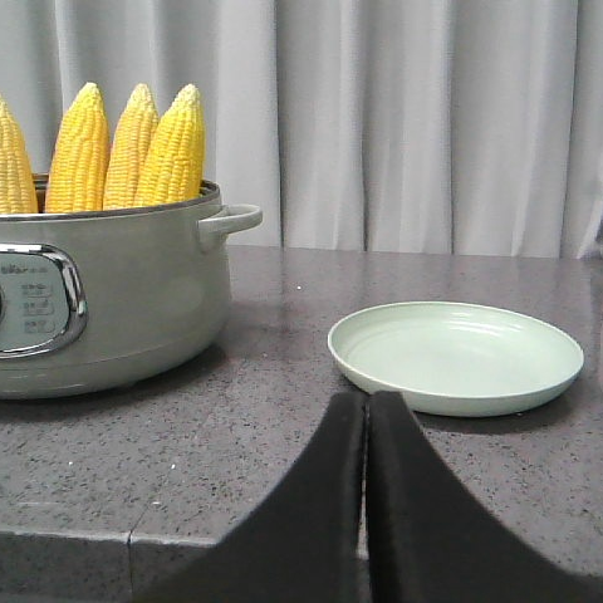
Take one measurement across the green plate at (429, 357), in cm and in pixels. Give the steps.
Actual size ≈ 18.7 cm
Opposite edges: (331, 352), (582, 366)
Size in pixels = √((582 - 331)² + (366 - 352)²) = 251 px
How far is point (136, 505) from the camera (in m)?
0.33
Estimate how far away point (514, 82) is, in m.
0.85
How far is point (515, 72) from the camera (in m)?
0.85
